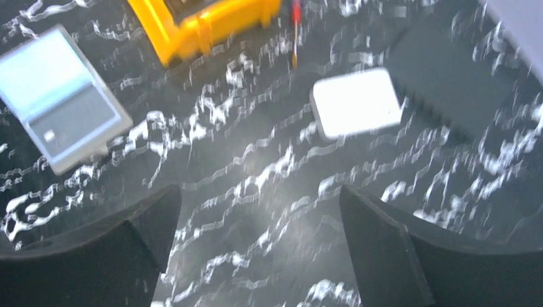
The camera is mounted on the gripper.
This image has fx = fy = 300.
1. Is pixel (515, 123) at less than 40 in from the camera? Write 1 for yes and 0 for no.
1
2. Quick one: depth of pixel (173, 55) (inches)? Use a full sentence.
Pixel (173, 55) is at a depth of 15 in.
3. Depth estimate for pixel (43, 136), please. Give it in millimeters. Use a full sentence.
The estimated depth of pixel (43, 136) from the camera is 337 mm.
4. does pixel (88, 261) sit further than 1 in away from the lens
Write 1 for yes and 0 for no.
1
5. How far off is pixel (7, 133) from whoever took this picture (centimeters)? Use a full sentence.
Pixel (7, 133) sits 34 cm from the camera.
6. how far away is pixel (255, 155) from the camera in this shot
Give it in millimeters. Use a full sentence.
The z-distance from the camera to pixel (255, 155) is 375 mm.
